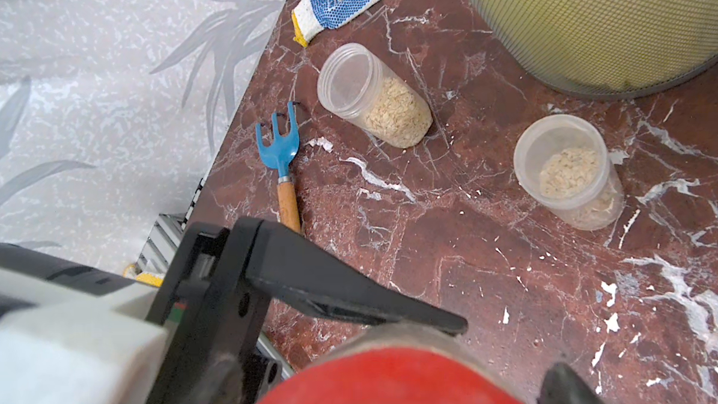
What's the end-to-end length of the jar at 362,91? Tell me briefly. About 5.0 inches.
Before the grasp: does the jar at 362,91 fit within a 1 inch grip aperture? No
